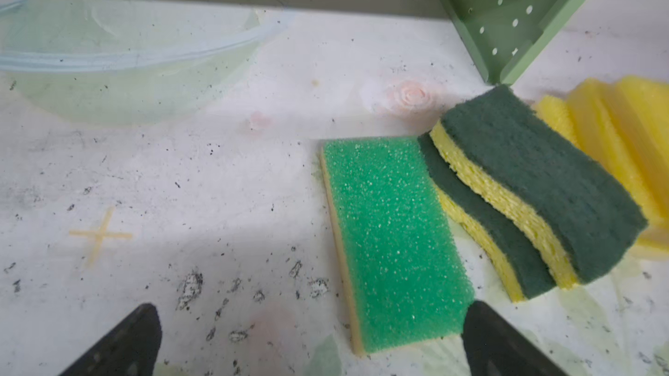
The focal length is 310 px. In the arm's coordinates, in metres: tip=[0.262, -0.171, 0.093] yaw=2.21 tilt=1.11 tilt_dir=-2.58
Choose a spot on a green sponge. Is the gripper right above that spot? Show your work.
Green sponge: at (406, 285)
Spot straight below the gripper: (286, 353)
Gap right in the picture ≈ 0.062 m
Gap up in the picture ≈ 0.026 m
Picture right, in the arm's axes = (cos(yaw), sin(yaw)) = (cos(2.21), sin(2.21)) = (-0.597, 0.803)
Picture up, in the arm's axes = (-sin(yaw), cos(yaw)) = (-0.803, -0.597)
Move = gap right × picture right + gap up × picture up = 0.062 × (-0.597, 0.803) + 0.026 × (-0.803, -0.597) = (-0.058, 0.034) m
Target = tip + move = (0.262, -0.171) + (-0.058, 0.034) = (0.204, -0.137) m
Length of the move = √((-0.058)² + 0.034²) = 0.067 m
Lined up (within 0.02 m)? 0.067 ≥ 0.02, so no
